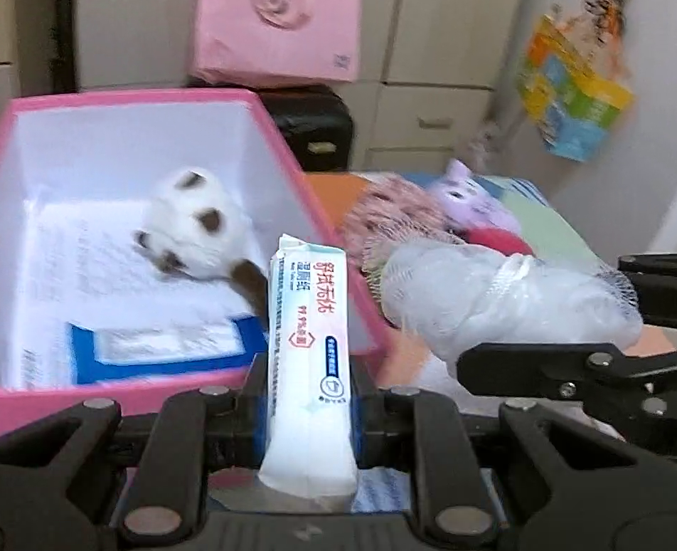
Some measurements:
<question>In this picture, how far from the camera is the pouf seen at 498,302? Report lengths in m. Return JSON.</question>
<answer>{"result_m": 0.167}</answer>
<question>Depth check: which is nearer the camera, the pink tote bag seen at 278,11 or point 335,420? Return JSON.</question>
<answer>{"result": "point 335,420"}</answer>
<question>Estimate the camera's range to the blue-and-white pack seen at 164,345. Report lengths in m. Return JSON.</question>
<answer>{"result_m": 0.321}</answer>
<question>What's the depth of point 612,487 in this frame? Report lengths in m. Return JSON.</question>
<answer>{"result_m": 0.066}</answer>
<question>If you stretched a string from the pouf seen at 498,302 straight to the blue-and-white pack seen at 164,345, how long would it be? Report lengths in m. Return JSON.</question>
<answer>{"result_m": 0.226}</answer>
